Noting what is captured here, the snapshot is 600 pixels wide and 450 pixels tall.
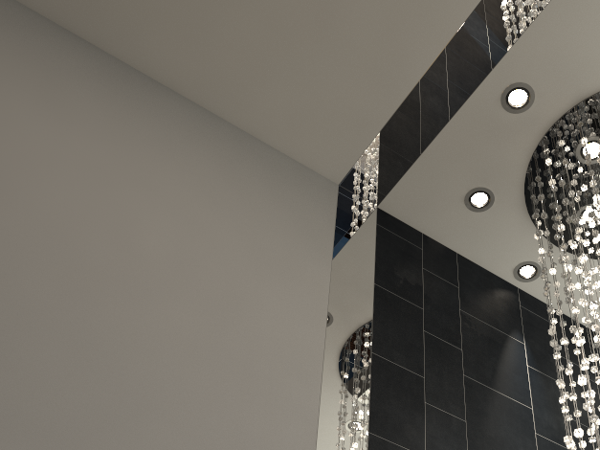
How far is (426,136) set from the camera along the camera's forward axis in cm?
518

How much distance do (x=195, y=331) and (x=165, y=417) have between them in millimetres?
548

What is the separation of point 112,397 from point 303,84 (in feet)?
7.68

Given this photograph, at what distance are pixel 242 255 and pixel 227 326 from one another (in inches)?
21.0

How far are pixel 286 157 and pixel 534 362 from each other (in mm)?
2067

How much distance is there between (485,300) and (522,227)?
1.73 ft

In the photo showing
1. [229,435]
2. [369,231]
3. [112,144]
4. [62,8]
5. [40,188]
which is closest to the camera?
[229,435]

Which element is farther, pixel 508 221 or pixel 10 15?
pixel 508 221

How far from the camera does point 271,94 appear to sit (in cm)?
511

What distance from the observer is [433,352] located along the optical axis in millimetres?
4815

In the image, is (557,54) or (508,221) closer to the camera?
(557,54)

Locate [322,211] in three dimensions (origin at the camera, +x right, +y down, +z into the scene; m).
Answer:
(0.14, -0.07, 5.17)

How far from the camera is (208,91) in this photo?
16.8 ft

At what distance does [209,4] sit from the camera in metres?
4.82

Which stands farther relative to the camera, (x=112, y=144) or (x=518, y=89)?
(x=518, y=89)

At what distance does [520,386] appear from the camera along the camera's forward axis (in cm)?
507

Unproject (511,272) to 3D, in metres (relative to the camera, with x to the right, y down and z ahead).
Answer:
(1.47, 0.32, 5.76)

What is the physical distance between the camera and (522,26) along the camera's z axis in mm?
4717

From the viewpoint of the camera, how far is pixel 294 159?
5.36 m

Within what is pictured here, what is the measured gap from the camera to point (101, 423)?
332 centimetres

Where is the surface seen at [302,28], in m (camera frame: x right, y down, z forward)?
(0.02, -1.03, 4.85)

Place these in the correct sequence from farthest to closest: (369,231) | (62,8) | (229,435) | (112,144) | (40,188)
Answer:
(369,231)
(62,8)
(112,144)
(40,188)
(229,435)

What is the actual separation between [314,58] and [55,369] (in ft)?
7.88
